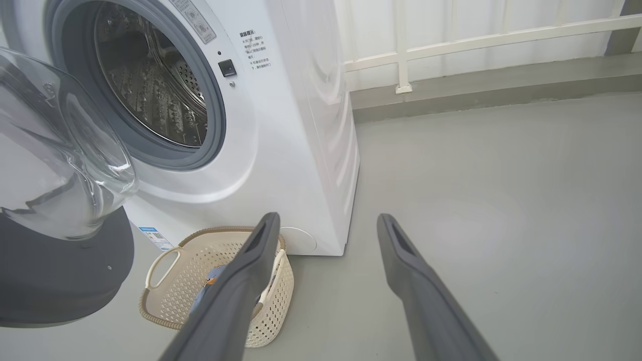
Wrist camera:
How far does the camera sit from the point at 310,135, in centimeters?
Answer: 41.3
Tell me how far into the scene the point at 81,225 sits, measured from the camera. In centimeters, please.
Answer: 33.6
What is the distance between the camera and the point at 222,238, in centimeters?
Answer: 62.0
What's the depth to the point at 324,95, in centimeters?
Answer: 49.5
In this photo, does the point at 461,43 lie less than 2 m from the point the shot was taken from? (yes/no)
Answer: yes
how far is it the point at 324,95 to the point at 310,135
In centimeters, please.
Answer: 13.3
